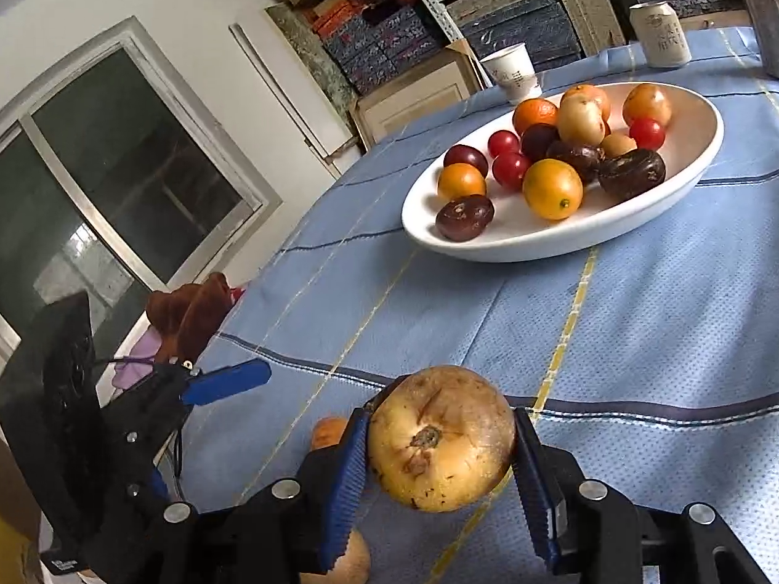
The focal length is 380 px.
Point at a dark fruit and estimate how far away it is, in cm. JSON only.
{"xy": [464, 217], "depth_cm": 24.8}
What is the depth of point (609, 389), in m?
0.15
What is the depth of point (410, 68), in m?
1.34
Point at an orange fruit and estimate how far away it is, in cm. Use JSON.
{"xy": [553, 186], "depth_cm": 20.5}
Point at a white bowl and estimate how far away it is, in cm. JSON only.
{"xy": [502, 245], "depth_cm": 18.6}
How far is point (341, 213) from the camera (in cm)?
52.1
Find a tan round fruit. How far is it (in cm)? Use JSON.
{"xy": [440, 437], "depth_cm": 9.9}
